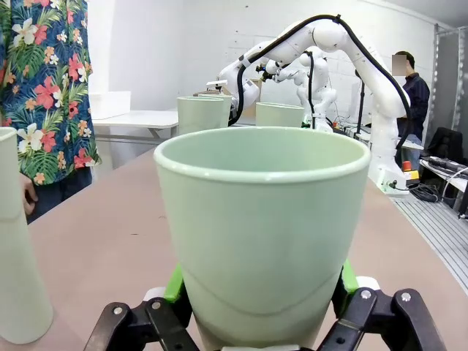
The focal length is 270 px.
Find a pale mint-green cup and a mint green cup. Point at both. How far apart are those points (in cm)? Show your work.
Pale mint-green cup: pixel (262, 201), depth ≈ 6.5 cm
Mint green cup: pixel (200, 112), depth ≈ 45.6 cm
Offset across the image ≈ 14.0 cm
Depth offset = 45.6 − 6.5 = 39.1 cm
Straight-line distance = √(offset across the image² + depth offset²) = √(14.0² + 39.1²) = 41.5 cm
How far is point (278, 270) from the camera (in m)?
0.07
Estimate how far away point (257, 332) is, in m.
0.09
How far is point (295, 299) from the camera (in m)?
0.08
